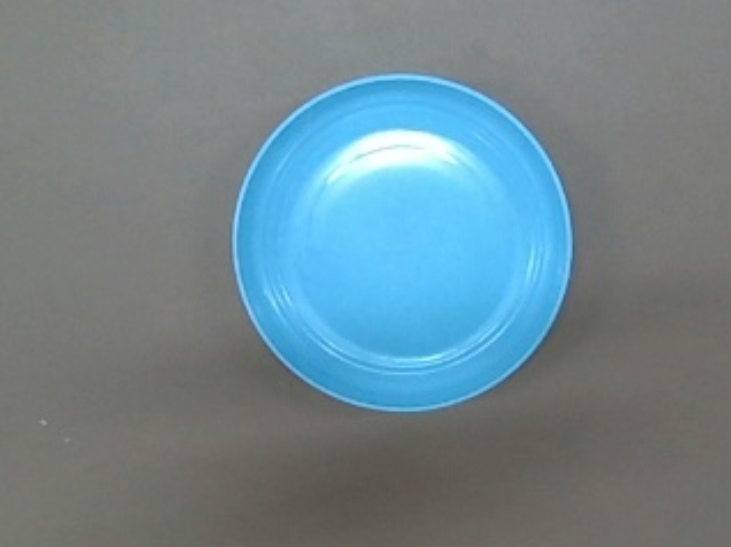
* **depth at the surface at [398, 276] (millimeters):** 541
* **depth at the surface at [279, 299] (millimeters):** 540
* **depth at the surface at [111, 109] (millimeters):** 542
